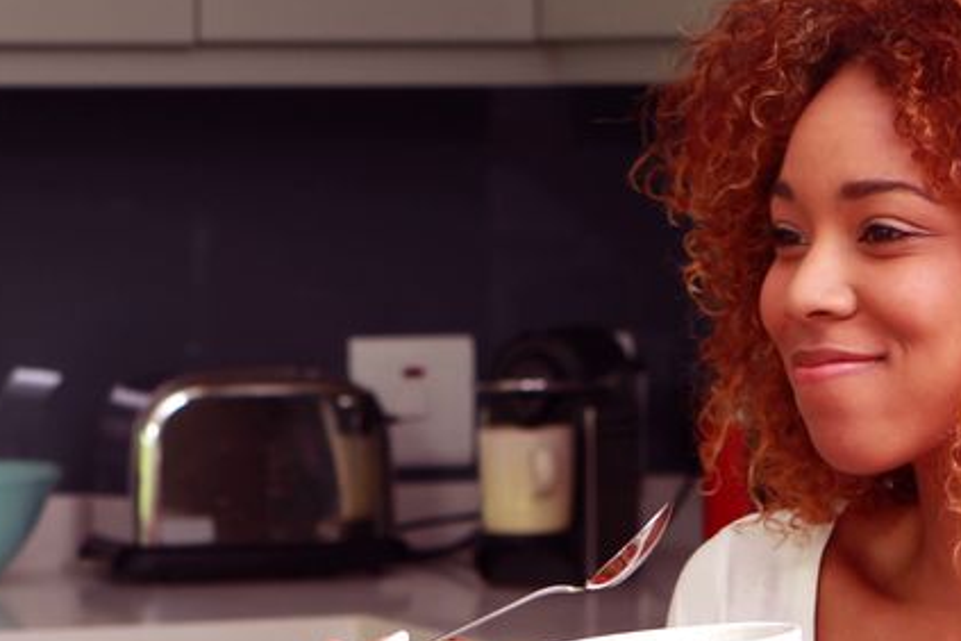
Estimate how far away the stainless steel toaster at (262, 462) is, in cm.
353.5
